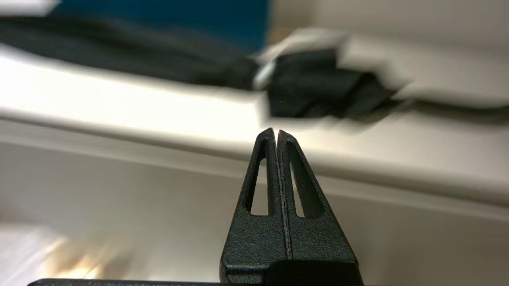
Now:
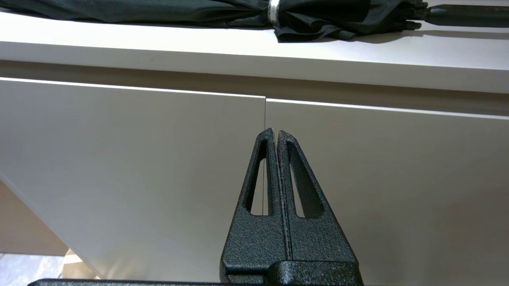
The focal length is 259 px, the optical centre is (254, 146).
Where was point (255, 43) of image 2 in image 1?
[245, 120]
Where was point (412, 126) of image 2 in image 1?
[385, 203]
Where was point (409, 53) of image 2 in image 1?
[390, 145]
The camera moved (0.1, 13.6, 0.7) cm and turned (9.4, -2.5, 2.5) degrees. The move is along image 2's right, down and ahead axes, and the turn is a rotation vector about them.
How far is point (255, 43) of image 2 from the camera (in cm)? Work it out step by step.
Same point in image 1: (245, 120)
Lens distortion: small
Corrected for the turn = (245, 120) rotated by (-9.4, 2.5, -2.5) degrees = (256, 163)
Parallax in y = 163 - 43 = 120 px
Pixels from centre = 163 - 146 = 17 px
Depth = (focal length × move down - pixels from centre × move ahead) / parallax = (259 × 13.6 - 17 × 0.7) / 120 = (3522.4 - 11.9) / 120 = 3510.5 / 120 = 29.3 cm
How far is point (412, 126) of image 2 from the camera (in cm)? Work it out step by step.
Same point in image 1: (385, 203)
Lens distortion: small
Corrected for the turn = (385, 203) rotated by (-9.4, 2.5, -2.5) degrees = (410, 245)
Parallax in y = 245 - 126 = 119 px
Pixels from centre = 245 - 146 = 99 px
Depth = (focal length × move down - pixels from centre × move ahead) / parallax = (259 × 13.6 - 99 × 0.7) / 119 = (3522.4 - 69.3) / 119 = 3453.1 / 119 = 29.0 cm
